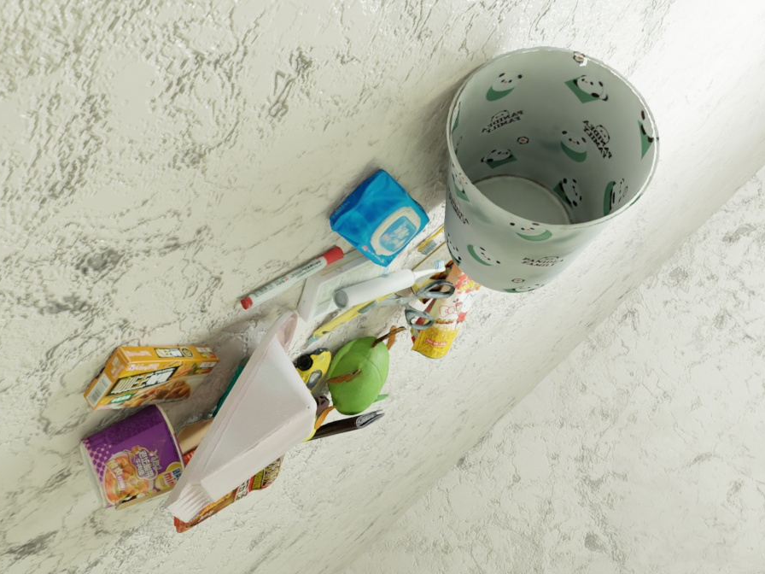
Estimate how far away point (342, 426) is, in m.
1.319
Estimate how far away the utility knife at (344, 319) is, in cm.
113.0
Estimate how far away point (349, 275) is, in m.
1.029
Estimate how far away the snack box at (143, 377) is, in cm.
88.9
